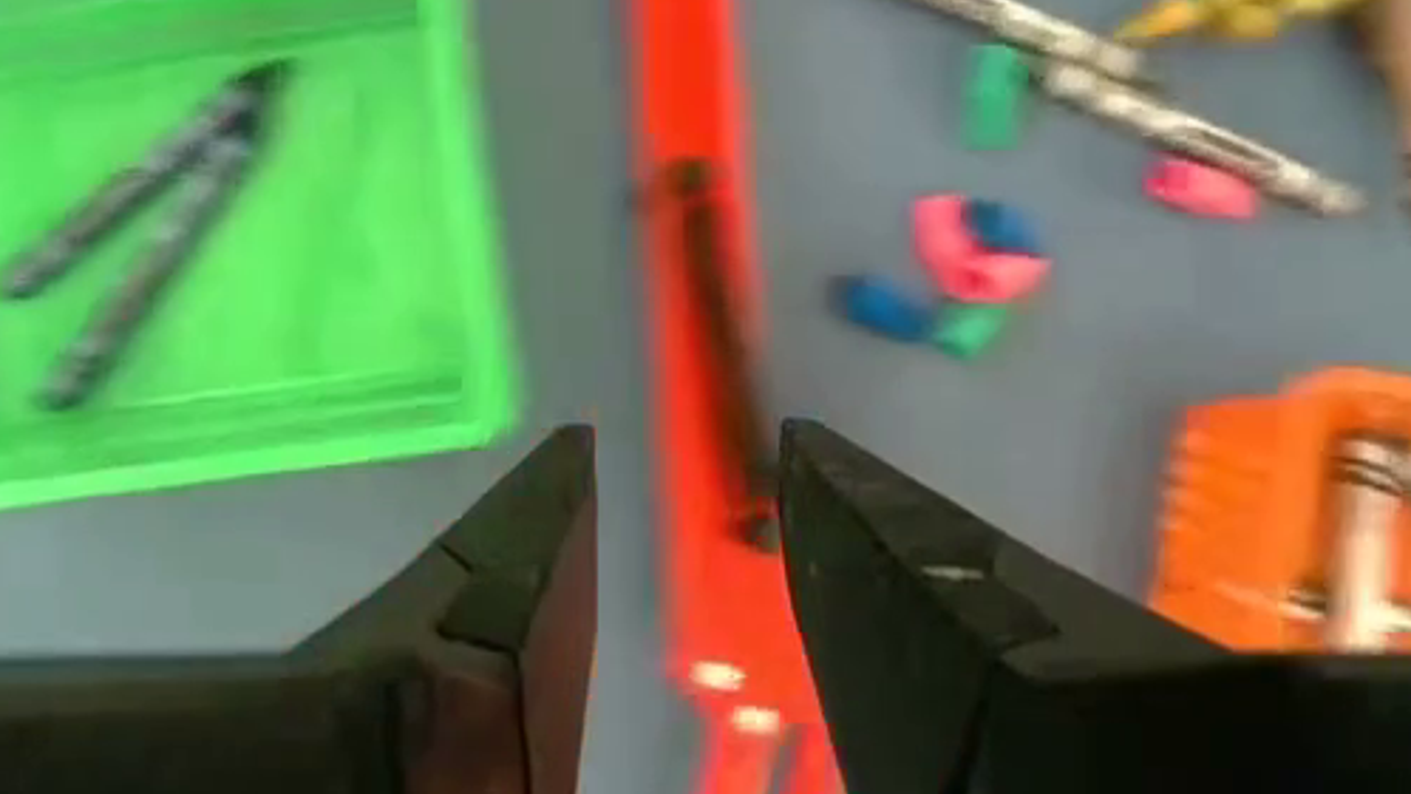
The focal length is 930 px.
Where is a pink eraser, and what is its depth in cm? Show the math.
Pixel: (1194, 185)
Opposite edges: (1151, 173), (1256, 208)
Size in pixels = sqrt((1256 - 1151)**2 + (208 - 173)**2) = 111 px
Physical size ~ 2.7 cm
Distance from the camera = focal length * physical size / size in pixels = 930 * 2.7 / 111 = 22.6 cm
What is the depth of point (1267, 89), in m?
0.229
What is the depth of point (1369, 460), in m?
0.220
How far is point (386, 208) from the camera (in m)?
0.233
